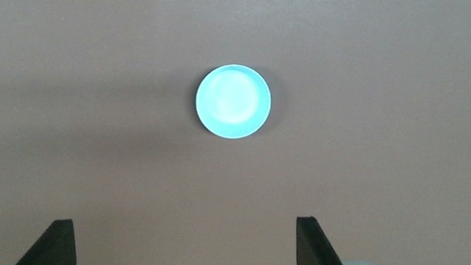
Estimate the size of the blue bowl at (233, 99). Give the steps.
Physical size ~ 12.0 cm
Edge pixels: (196, 101), (270, 101)
Apparent size = 270 - 196 = 74 px
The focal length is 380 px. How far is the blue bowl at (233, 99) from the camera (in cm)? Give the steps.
Depth = focal length * physical size / apparent size = 380 * 12.0 / 74 = 61.6 cm
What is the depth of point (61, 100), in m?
0.641
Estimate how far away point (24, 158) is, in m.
0.657
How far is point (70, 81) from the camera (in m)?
0.636
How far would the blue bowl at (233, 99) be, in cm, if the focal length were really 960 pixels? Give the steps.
Depth = focal length * physical size / apparent size = 960 * 12.0 / 74 = 155.7 cm
